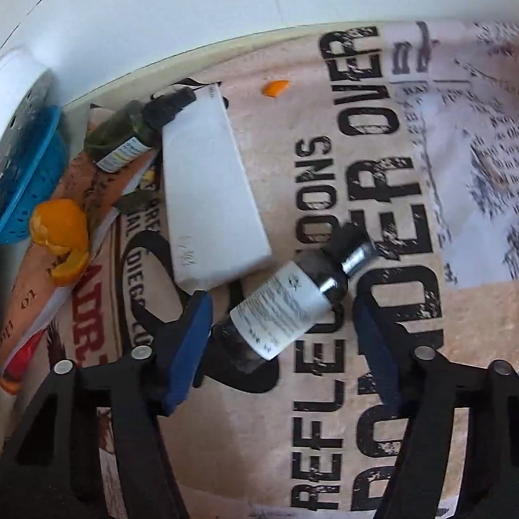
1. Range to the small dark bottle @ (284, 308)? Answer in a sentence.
The camera sees the small dark bottle @ (284, 308) at a depth of 10.0 centimetres.
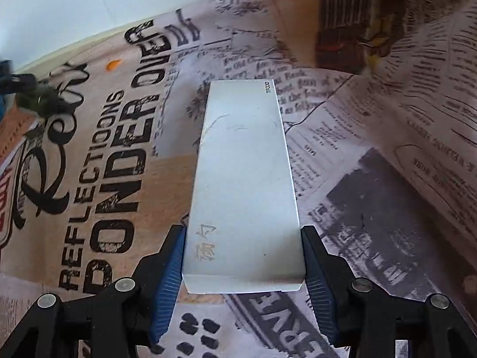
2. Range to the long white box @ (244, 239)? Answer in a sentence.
The camera sees the long white box @ (244, 239) at a depth of 11.1 centimetres.
